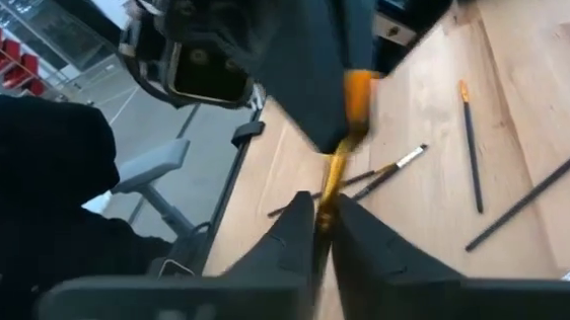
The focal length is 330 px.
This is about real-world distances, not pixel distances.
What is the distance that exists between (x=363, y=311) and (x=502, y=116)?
1.009 ft

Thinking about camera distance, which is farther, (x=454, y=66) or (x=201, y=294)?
(x=454, y=66)

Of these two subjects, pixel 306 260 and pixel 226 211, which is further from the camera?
pixel 226 211

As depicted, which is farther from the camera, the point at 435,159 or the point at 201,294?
the point at 435,159

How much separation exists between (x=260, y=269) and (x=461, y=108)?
34.3cm

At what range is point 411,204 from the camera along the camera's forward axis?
29.8cm

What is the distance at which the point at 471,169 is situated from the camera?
0.287 metres

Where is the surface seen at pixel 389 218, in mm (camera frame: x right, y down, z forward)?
(98, 54, 301)

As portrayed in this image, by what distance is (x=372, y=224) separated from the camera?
7.9cm

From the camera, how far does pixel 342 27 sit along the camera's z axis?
0.093 m

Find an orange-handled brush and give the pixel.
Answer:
(331, 179)

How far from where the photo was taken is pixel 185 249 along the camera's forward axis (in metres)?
0.399

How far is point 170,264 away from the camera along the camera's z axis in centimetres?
35.7

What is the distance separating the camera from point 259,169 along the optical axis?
0.455 m

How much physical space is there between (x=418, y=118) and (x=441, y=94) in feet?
0.133

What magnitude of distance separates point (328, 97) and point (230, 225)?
351 millimetres

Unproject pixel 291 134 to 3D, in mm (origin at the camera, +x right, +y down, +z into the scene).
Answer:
(10, -36, 468)

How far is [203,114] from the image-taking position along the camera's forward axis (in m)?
2.685
